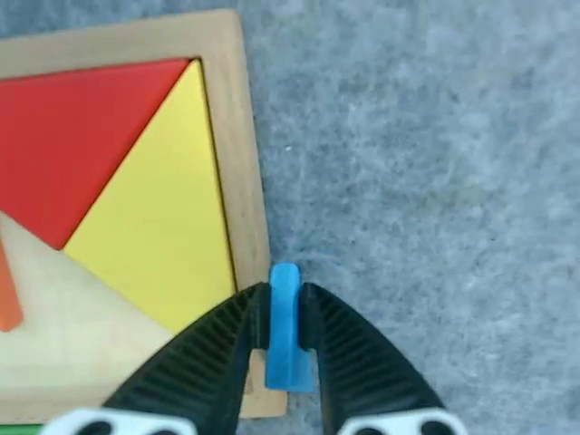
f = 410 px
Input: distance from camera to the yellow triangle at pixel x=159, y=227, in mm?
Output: 115 millimetres or so.
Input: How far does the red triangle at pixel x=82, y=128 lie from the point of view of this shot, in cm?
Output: It's 10.9 centimetres away.
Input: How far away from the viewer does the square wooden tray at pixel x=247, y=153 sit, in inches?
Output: 4.2 inches from the camera.
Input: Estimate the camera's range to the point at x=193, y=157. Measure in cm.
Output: The camera is 10.9 centimetres from the point at x=193, y=157.
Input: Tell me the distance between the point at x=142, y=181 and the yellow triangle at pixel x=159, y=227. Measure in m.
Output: They're about 0.014 metres apart.
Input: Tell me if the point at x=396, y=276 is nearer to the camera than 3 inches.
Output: No
